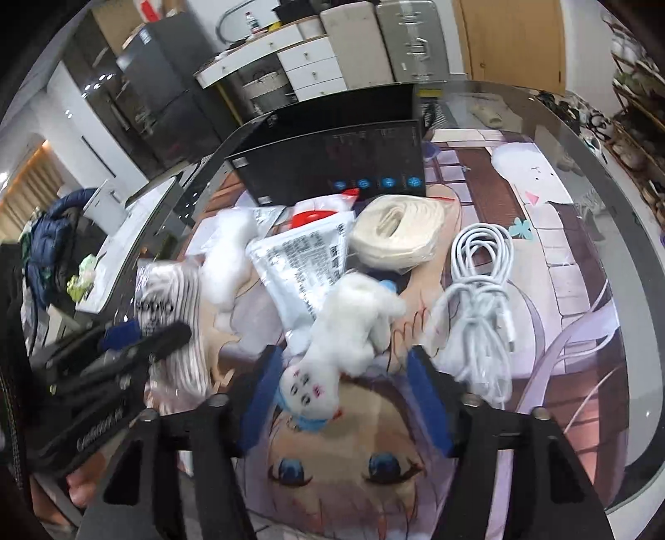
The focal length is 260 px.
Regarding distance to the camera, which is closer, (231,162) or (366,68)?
(231,162)

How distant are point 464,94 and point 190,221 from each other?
1739 mm

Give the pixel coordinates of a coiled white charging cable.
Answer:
(478,299)

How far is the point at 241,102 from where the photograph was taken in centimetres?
156.7

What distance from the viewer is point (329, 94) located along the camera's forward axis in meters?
0.22

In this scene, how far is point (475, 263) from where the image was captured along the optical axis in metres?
0.16

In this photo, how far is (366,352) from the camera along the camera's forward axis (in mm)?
121

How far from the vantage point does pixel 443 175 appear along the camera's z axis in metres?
0.21

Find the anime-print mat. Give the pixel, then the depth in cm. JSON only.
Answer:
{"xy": [561, 266], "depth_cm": 13.6}

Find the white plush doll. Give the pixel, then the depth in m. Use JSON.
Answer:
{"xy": [345, 332], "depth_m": 0.122}

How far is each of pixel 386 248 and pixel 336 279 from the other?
0.119 feet

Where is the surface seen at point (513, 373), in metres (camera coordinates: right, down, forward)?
(0.097, 0.049, 0.118)

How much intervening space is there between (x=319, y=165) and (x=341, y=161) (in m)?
0.02

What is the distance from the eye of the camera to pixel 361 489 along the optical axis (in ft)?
0.36

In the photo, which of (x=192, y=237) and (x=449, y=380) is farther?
(x=192, y=237)

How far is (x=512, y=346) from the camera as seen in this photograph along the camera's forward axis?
116 mm

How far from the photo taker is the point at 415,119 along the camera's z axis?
14.7cm

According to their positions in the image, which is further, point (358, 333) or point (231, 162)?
point (231, 162)

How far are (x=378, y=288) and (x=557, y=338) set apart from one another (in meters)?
0.12

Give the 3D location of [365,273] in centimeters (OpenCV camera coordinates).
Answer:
(1.5, -1.0, 18.0)
